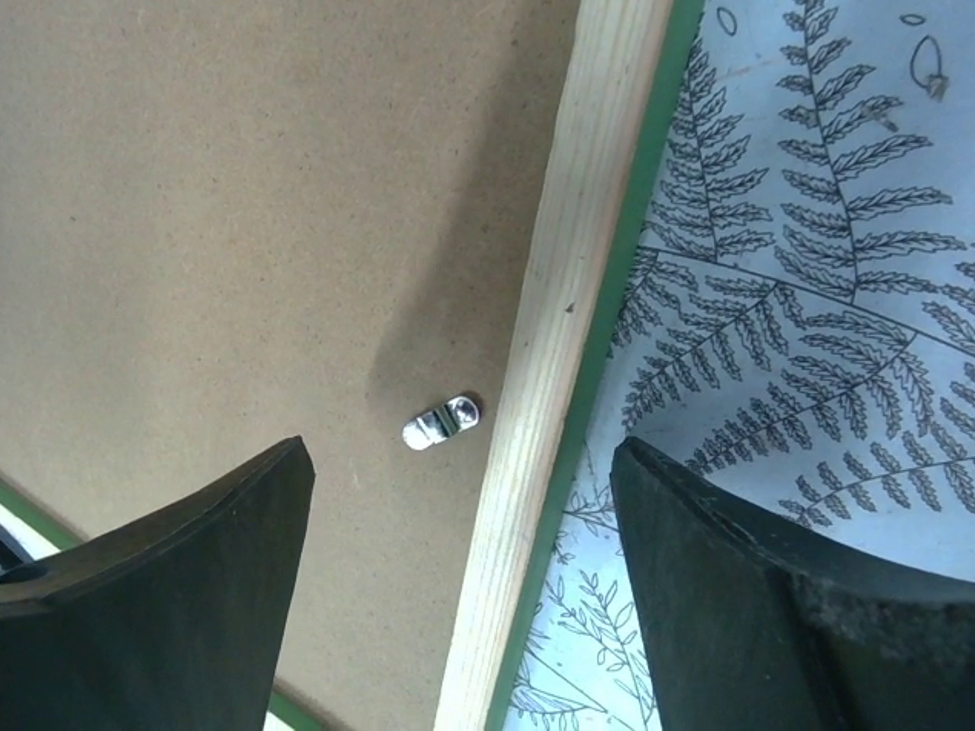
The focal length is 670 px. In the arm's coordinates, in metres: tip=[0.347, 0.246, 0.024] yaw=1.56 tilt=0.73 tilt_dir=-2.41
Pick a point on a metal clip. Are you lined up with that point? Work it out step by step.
Metal clip: at (455, 416)
Going straight down, the gripper lands at: (481, 435)
Gap right in the picture ≈ -0.006 m
Gap up in the picture ≈ 0.004 m
Picture right, in the arm's axes = (cos(yaw), sin(yaw)) = (cos(1.56), sin(1.56)) = (0.011, 1.000)
Picture up, in the arm's axes = (-sin(yaw), cos(yaw)) = (-1.000, 0.011)
Move = gap right × picture right + gap up × picture up = -0.006 × (0.011, 1.000) + 0.004 × (-1.000, 0.011) = (-0.004, -0.006) m
New position = tip + move = (0.347, 0.246) + (-0.004, -0.006) = (0.343, 0.240) m
Distance to move = √((-0.004)² + (-0.006)²) = 0.007 m
Lined up (within 0.02 m)? 0.007 < 0.02, so yes
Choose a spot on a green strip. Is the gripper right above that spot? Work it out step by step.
Green strip: at (676, 36)
Going straight down, the gripper lands at: (481, 435)
Gap right in the picture ≈ 0.035 m
Gap up in the picture ≈ 0.083 m
Picture right, in the arm's axes = (cos(yaw), sin(yaw)) = (cos(1.56), sin(1.56)) = (0.011, 1.000)
Picture up, in the arm's axes = (-sin(yaw), cos(yaw)) = (-1.000, 0.011)
Move = gap right × picture right + gap up × picture up = 0.035 × (0.011, 1.000) + 0.083 × (-1.000, 0.011) = (-0.083, 0.036) m
New position = tip + move = (0.347, 0.246) + (-0.083, 0.036) = (0.264, 0.282) m
Distance to move = √((-0.083)² + 0.036²) = 0.090 m
Lined up (within 0.02 m)? 0.090 ≥ 0.02, so no
